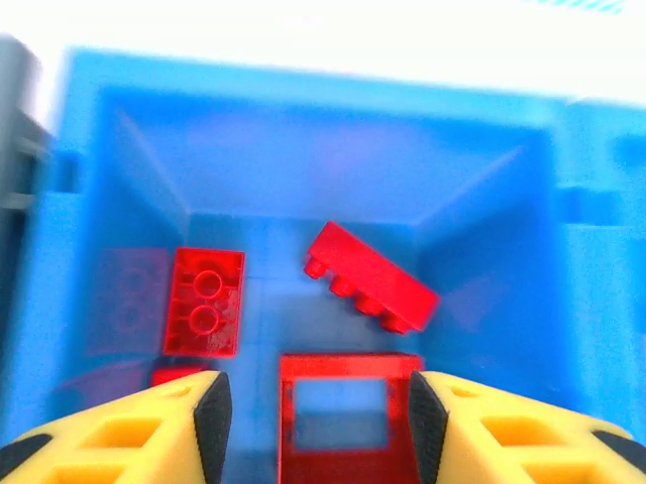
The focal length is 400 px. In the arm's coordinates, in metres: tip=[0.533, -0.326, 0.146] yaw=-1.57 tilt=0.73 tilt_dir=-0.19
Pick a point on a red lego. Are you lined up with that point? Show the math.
Red lego: pixel (389, 292)
Going straight down, the gripper lands at: (288, 372)
Offset right in the image ≈ 0.045 m
Offset up in the image ≈ 0.035 m
Image right, in the arm's axes = (cos(yaw), sin(yaw)) = (cos(-1.57), sin(-1.57)) = (0.001, -1.000)
Image up, in the arm's axes = (-sin(yaw), cos(yaw)) = (1.000, 0.001)
Move = offset right × image right + offset up × image up = 0.045 × (0.001, -1.000) + 0.035 × (1.000, 0.001) = (0.035, -0.045) m
Target = tip + move = (0.533, -0.326) + (0.035, -0.045) = (0.568, -0.371) m
Length of the move = √(0.035² + (-0.045)²) = 0.057 m
Lined up (within 0.02 m)? 0.057 ≥ 0.02, so no
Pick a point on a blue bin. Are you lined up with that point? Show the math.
Blue bin: pixel (503, 197)
Going straight down, the gripper lands at: (288, 372)
Offset right in the image ≈ 0.073 m
Offset up in the image ≈ 0.064 m
Image right, in the arm's axes = (cos(yaw), sin(yaw)) = (cos(-1.57), sin(-1.57)) = (0.001, -1.000)
Image up, in the arm's axes = (-sin(yaw), cos(yaw)) = (1.000, 0.001)
Move = offset right × image right + offset up × image up = 0.073 × (0.001, -1.000) + 0.064 × (1.000, 0.001) = (0.064, -0.073) m
Target = tip + move = (0.533, -0.326) + (0.064, -0.073) = (0.597, -0.399) m
Length of the move = √(0.064² + (-0.073)²) = 0.097 m
Lined up (within 0.02 m)? 0.097 ≥ 0.02, so no
